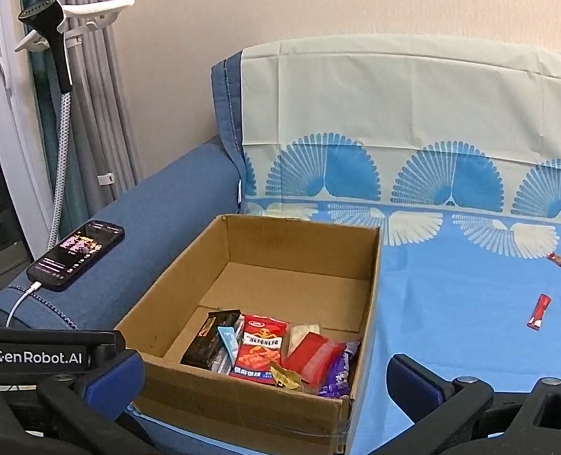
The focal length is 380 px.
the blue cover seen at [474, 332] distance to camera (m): 0.53
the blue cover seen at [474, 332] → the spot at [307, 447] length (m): 0.34
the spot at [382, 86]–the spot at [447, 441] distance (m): 0.85
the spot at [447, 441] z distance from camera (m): 0.06
